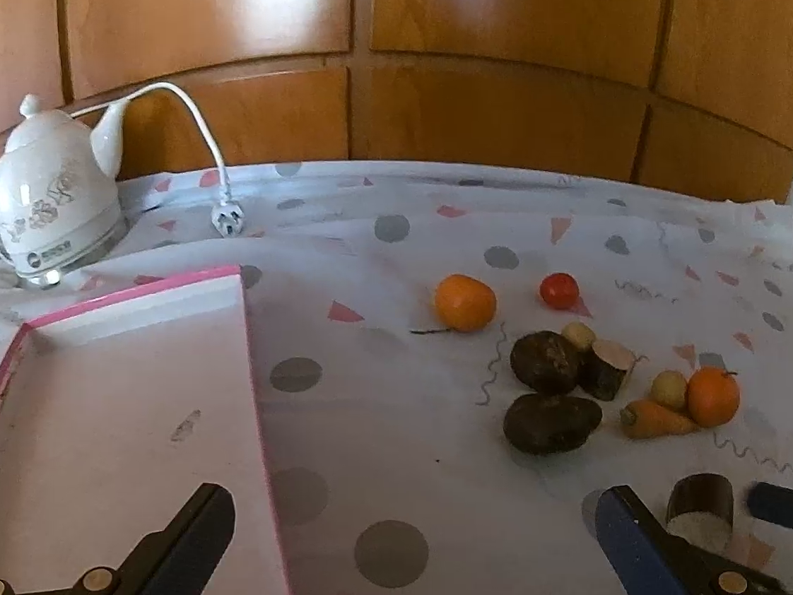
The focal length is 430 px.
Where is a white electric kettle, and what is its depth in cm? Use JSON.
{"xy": [70, 205], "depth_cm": 30.2}
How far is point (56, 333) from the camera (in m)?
0.24
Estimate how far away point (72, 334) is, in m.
0.25
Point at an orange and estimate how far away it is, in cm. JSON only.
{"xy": [462, 301], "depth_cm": 27.3}
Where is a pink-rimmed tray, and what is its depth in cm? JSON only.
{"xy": [117, 403], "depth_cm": 21.4}
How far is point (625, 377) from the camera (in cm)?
24.7
